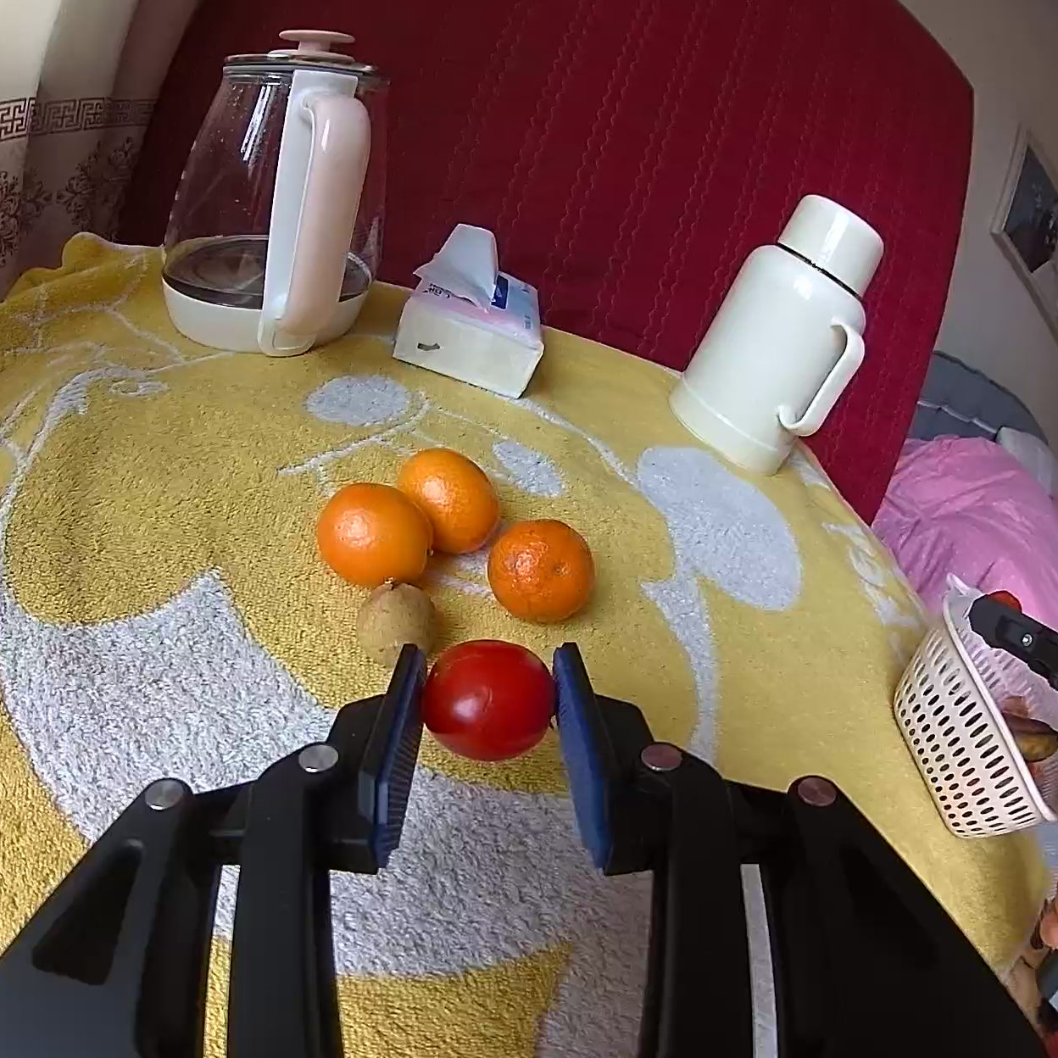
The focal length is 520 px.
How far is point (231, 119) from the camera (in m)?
0.206
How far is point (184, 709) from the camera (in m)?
0.131
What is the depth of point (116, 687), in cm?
12.5
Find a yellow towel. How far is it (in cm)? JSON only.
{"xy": [69, 518], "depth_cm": 15.3}
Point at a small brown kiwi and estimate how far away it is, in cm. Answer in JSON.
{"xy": [395, 621], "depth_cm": 15.8}
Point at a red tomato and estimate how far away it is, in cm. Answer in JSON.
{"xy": [489, 699], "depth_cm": 10.5}
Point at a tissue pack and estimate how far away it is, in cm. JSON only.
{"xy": [469, 327], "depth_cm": 31.7}
